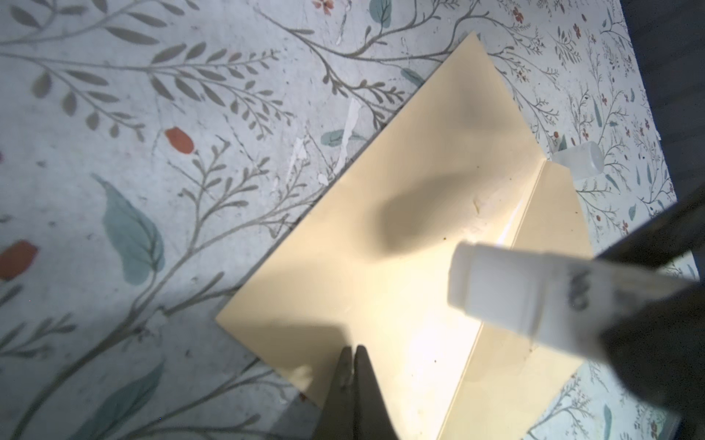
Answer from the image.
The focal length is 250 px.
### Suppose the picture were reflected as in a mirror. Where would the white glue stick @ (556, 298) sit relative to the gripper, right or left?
Left

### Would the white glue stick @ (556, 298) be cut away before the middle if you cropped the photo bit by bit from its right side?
Yes

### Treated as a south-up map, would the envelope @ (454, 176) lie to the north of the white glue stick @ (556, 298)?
No

